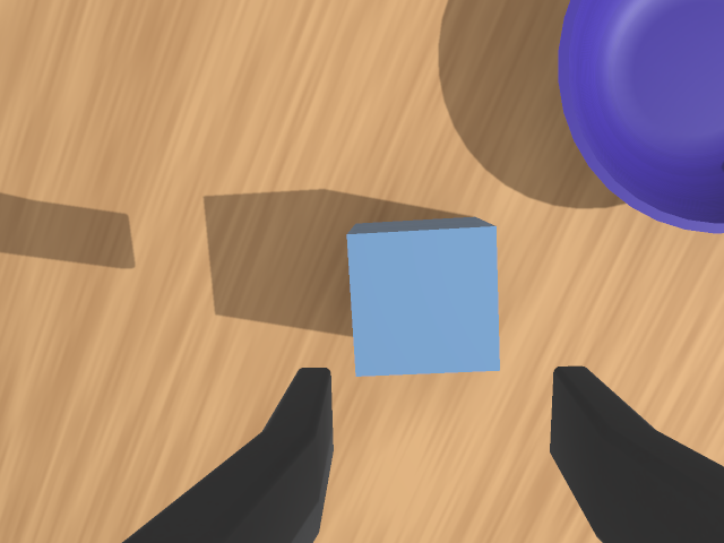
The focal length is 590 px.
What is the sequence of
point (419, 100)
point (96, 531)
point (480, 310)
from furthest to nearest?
point (96, 531), point (419, 100), point (480, 310)

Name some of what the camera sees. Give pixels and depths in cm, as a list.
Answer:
- bowl (649, 103): 19.3 cm
- block (424, 296): 16.8 cm

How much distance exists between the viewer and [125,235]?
212 mm

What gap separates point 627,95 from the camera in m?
0.193

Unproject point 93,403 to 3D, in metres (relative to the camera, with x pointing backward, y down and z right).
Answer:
(-0.223, 0.050, -0.101)

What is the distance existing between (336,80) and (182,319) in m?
0.101

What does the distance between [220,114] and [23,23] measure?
0.074 m

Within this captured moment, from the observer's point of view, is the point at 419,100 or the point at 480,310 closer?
the point at 480,310

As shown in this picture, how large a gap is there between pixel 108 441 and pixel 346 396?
0.306 feet

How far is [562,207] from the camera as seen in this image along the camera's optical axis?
0.667 ft

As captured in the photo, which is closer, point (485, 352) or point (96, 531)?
point (485, 352)

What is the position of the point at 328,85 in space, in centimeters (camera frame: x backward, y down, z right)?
(-20.1, -6.3, -1.1)

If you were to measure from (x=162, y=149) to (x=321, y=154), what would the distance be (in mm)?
56

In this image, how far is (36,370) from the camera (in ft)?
0.729

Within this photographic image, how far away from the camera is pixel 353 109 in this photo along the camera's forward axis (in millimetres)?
202

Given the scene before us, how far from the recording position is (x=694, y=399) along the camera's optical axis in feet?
0.693

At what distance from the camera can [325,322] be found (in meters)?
0.214

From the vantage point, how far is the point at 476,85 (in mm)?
198
